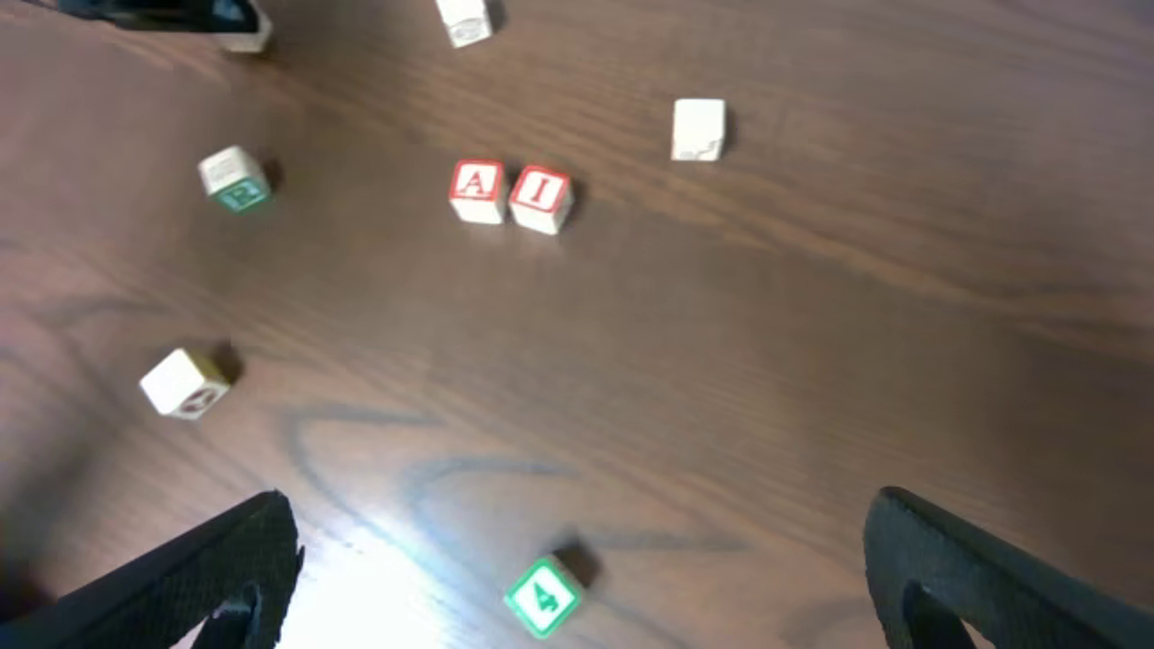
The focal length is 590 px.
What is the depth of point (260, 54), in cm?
47.7
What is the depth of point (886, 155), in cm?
39.3
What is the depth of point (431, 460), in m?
0.360
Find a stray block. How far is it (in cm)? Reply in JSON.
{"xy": [543, 191], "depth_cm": 37.5}
